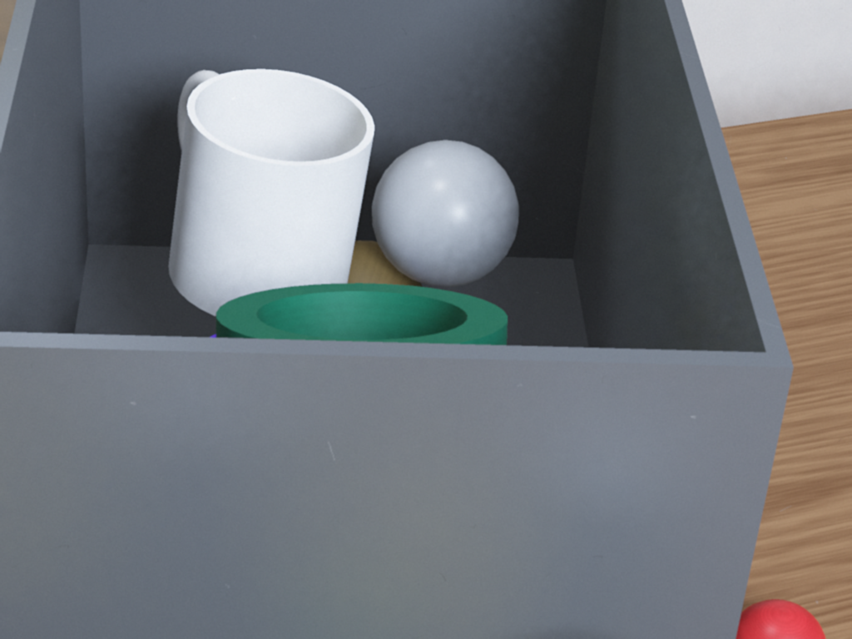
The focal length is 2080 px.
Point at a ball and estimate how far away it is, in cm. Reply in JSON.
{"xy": [445, 213], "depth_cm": 91.1}
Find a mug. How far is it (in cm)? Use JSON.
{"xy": [262, 200], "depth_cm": 85.3}
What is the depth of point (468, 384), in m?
0.634
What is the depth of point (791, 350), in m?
1.016
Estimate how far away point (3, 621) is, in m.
0.684
